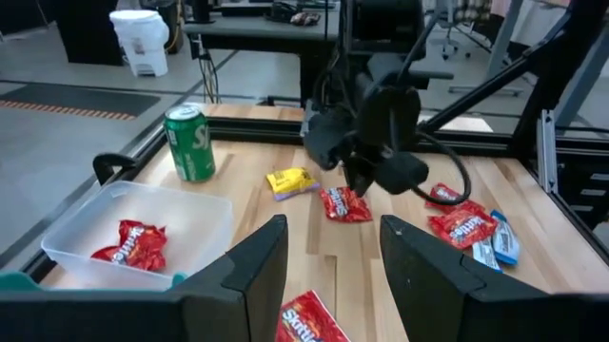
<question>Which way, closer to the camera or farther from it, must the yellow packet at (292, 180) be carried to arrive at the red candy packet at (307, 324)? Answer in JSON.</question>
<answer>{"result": "closer"}</answer>
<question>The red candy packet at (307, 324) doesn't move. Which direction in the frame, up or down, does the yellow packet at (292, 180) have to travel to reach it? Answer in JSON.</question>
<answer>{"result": "down"}</answer>
